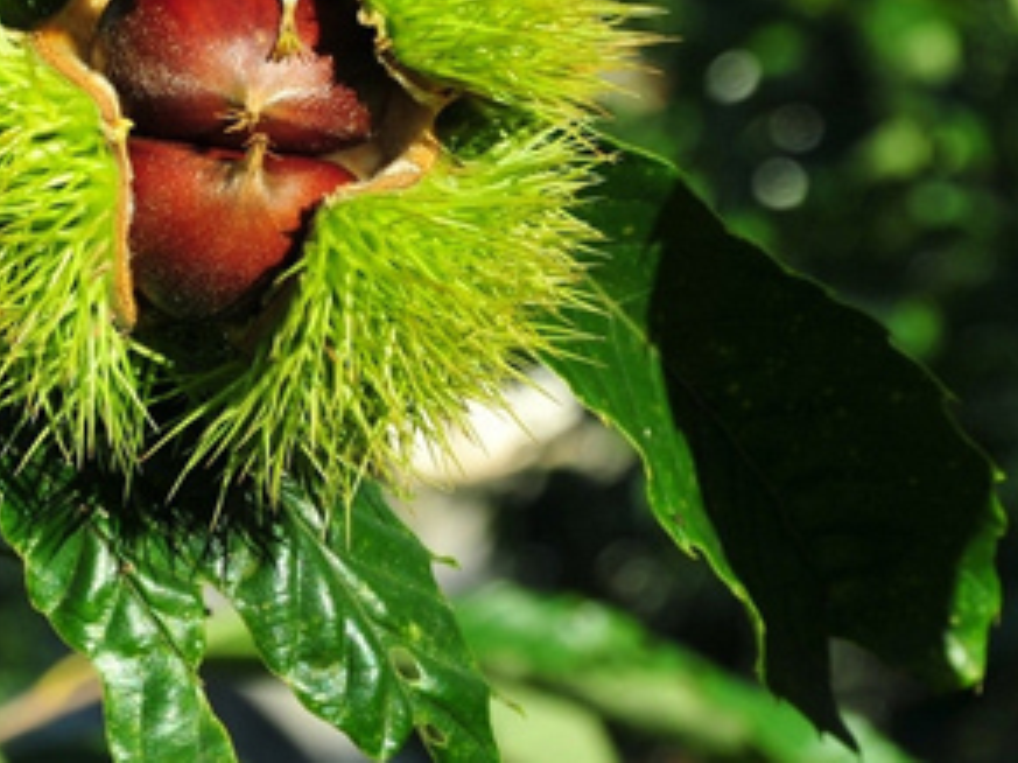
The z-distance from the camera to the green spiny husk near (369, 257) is 35.7 centimetres.
